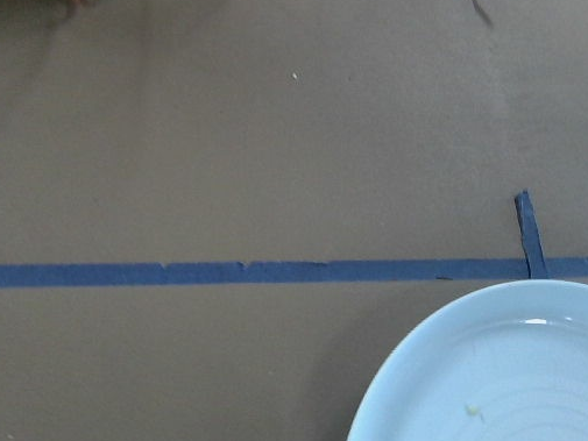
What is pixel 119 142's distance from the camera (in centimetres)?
24.7

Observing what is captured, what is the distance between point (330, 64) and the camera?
0.28 meters

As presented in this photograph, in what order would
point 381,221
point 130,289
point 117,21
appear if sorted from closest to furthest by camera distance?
point 130,289 < point 381,221 < point 117,21

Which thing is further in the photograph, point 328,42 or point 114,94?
point 328,42

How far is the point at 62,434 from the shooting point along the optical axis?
0.644 ft

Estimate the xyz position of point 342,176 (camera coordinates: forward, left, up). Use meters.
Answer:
(0.255, -0.023, 0.021)

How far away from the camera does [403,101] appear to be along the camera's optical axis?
0.28 meters

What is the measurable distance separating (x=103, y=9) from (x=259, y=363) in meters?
0.19

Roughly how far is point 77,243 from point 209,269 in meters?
0.06

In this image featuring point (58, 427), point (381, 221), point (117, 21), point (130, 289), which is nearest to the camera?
point (58, 427)

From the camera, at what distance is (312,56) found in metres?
0.28

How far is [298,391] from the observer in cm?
21.3

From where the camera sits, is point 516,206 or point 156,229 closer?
point 156,229

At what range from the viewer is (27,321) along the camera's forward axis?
211 millimetres

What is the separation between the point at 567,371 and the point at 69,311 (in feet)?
0.67

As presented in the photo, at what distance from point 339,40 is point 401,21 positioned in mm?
40

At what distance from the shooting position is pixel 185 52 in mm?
271

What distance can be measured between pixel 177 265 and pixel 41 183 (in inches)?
2.73

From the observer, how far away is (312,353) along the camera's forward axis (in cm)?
22.0

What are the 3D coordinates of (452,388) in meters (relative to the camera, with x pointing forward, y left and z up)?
(0.215, -0.063, -0.067)

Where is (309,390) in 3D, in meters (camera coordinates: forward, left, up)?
(0.214, -0.006, -0.068)

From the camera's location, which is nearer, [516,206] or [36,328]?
[36,328]

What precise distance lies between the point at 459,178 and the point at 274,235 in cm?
9.7
